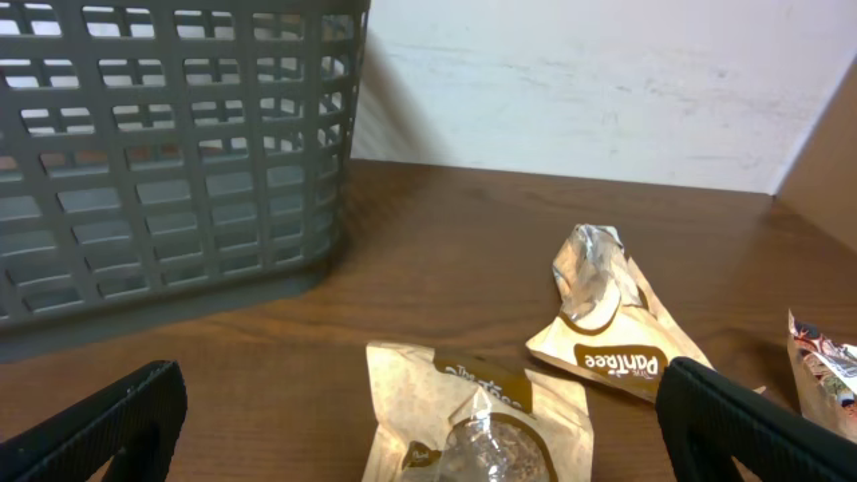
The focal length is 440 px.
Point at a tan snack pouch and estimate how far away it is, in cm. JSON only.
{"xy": [484, 422], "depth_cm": 24.0}
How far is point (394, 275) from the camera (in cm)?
40.6
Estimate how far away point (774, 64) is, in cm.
55.7
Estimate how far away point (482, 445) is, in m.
0.233
